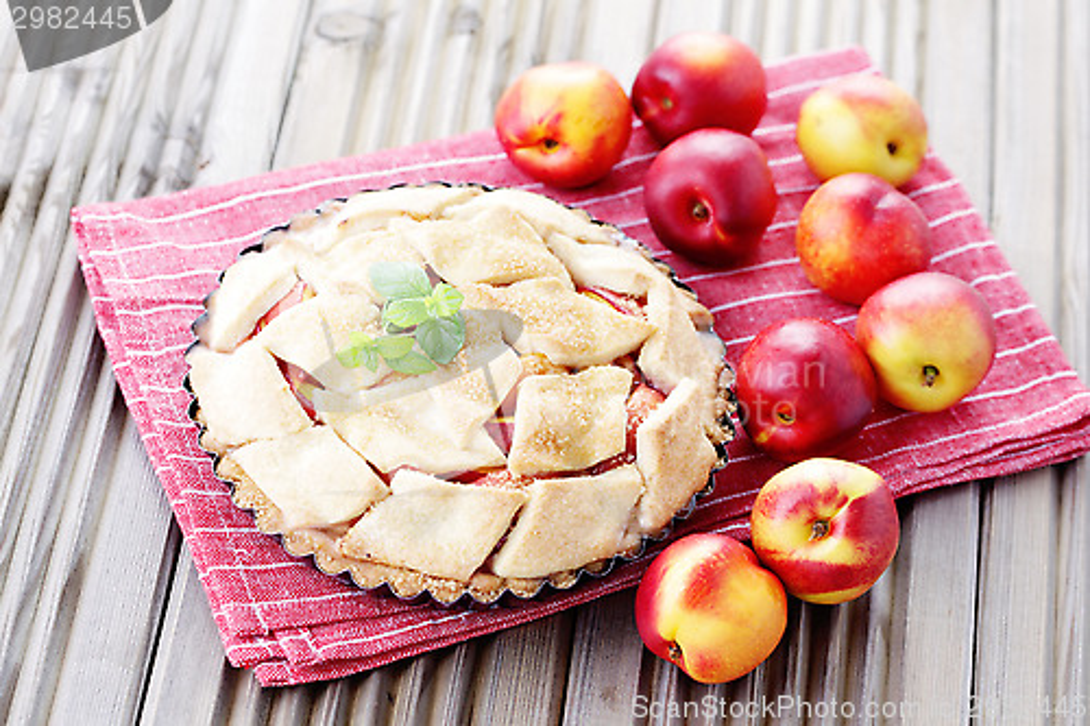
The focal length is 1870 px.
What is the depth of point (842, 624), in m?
0.887
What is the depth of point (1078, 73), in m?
1.118
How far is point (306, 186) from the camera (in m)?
0.997
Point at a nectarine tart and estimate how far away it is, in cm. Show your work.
Position in the image: (456, 389)
Opposite edges: (186, 358), (727, 419)
Span in the image = sqrt((727 - 186)^2 + (419 - 358)^2) = 544 px
Actual span ≈ 24.5 cm
Distance = focal length * actual span / span in the image = 1870 * 24.5 / 544 = 84.2 cm
